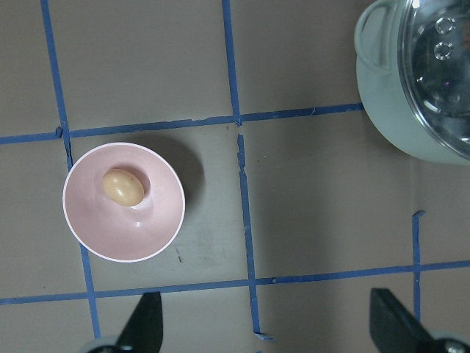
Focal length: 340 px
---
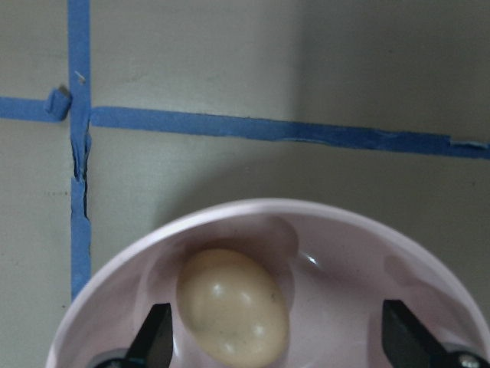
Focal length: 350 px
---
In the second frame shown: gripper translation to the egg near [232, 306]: 0.019 meters to the left / 0.007 meters up / 0.008 meters back
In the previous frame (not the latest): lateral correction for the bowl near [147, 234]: 0.136 meters to the left
